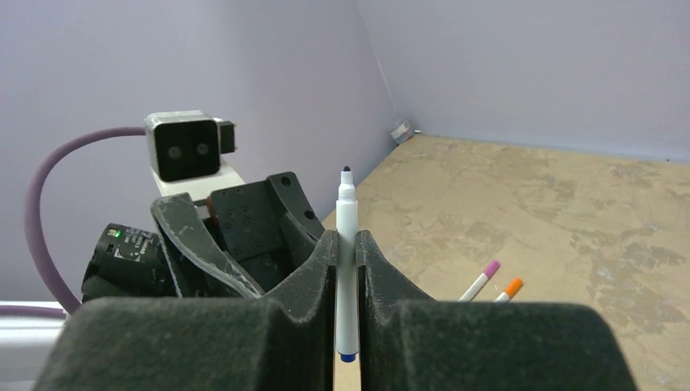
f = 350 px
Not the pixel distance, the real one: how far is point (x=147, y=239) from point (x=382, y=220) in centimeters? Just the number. 51.3
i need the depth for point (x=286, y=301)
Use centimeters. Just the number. 7.6
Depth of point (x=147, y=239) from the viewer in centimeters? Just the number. 27.1
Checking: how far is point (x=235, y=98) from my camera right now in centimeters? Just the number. 67.7
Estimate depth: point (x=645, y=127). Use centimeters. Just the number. 56.3
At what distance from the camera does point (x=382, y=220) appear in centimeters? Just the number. 73.2
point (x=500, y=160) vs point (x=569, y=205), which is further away point (x=500, y=160)
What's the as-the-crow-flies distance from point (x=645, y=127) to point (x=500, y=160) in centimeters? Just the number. 23.4
